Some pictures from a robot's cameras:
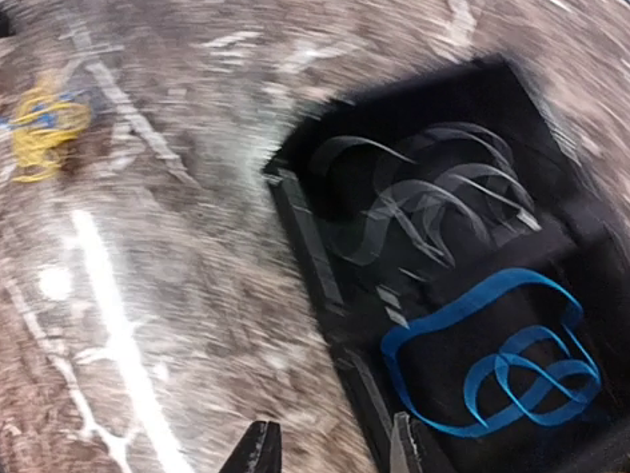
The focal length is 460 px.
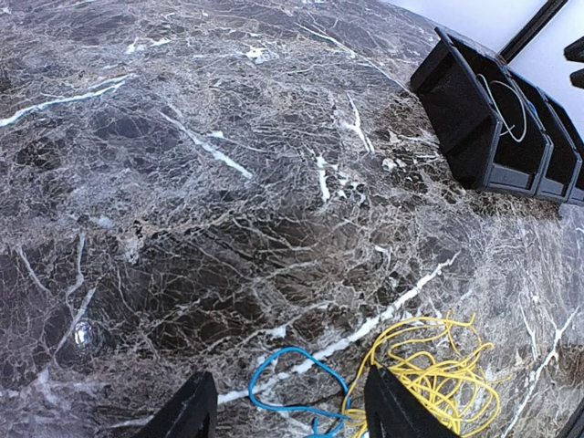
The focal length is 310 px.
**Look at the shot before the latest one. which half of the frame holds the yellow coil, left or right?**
Left.

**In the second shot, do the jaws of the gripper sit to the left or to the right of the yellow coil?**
Left.

